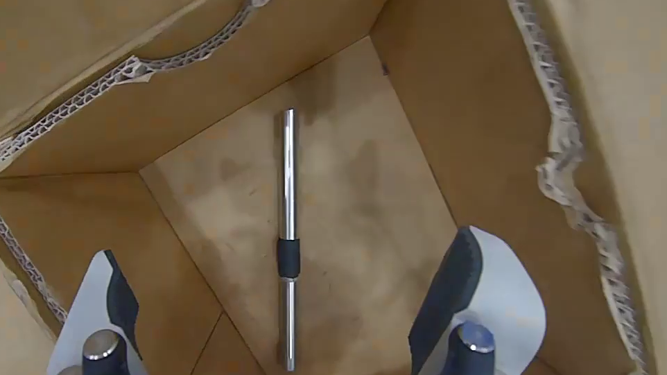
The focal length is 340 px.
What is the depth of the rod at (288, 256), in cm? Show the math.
True size: about 22.5 cm
Edges: (285, 110), (291, 371)
Apparent size = sqrt((291 - 285)^2 + (371 - 110)^2) = 261 px
Distance = focal length * true size / apparent size = 340 * 22.5 / 261 = 29.3 cm
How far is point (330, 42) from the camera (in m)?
0.225
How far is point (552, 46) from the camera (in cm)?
12.0
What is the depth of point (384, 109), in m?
0.270
